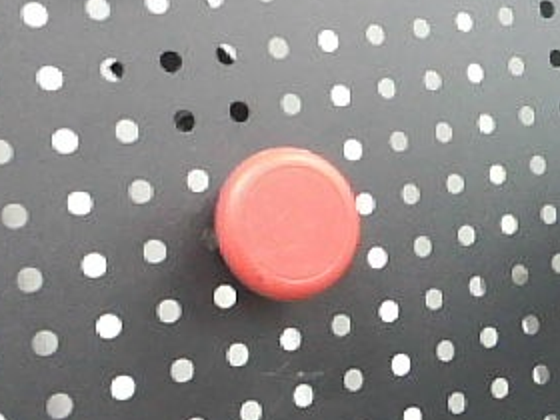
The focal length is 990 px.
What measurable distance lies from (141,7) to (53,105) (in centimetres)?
3.5

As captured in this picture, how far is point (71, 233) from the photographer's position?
249 millimetres

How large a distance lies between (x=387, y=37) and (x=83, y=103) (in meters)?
0.09

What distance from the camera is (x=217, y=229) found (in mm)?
246

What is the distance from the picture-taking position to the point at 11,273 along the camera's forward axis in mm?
243

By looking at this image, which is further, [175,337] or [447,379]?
[447,379]

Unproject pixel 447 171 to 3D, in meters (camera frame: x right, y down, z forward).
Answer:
(0.050, -0.012, 0.292)

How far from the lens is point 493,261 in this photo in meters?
0.30

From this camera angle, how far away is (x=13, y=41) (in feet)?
0.81

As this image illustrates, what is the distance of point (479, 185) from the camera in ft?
0.97

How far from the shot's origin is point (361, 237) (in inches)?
10.98

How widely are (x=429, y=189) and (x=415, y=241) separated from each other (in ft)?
0.05

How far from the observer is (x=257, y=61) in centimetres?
27.0

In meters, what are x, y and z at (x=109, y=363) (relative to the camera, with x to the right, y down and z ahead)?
(-0.043, 0.039, 0.249)

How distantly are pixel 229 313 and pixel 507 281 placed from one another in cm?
9.1

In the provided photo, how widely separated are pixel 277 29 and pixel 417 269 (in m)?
0.08

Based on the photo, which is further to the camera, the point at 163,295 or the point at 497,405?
the point at 497,405

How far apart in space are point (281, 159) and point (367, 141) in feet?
0.14

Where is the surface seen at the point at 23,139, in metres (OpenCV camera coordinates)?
(-0.062, -0.017, 0.246)

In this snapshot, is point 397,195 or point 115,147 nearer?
point 115,147

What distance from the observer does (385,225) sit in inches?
11.12
